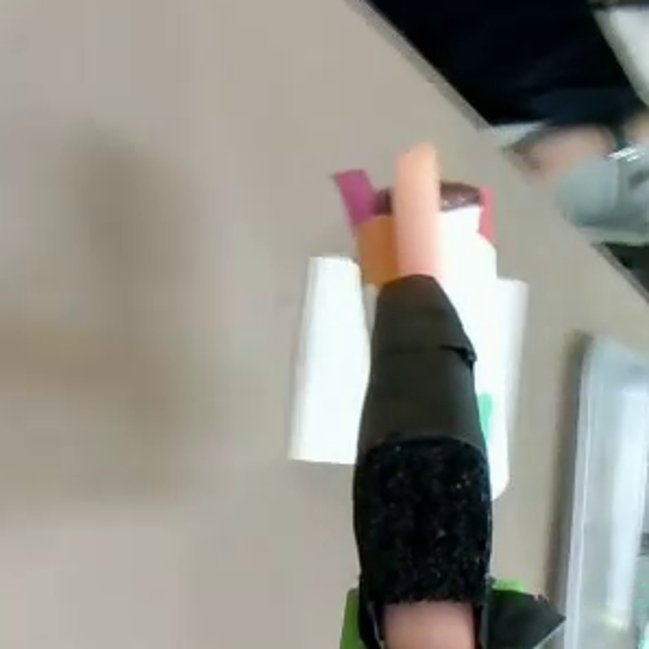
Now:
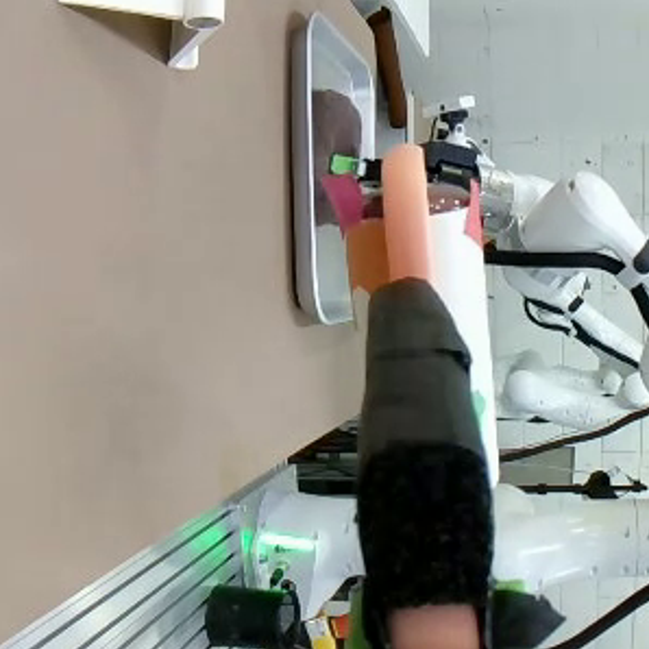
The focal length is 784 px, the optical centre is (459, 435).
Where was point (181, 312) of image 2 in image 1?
out of view
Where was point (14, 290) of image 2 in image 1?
out of view
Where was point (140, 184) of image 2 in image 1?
hidden
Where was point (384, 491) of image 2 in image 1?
on the gripper
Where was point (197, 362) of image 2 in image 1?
out of view
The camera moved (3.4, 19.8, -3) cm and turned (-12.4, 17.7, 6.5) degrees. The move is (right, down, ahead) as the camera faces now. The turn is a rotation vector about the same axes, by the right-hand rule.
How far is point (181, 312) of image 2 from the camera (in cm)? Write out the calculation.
Same point in image 1: out of view, so can't triangulate
Depth ≈ 57.1 cm
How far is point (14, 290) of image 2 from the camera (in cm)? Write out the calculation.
Same point in image 1: out of view, so can't triangulate
Depth ≈ 36.7 cm
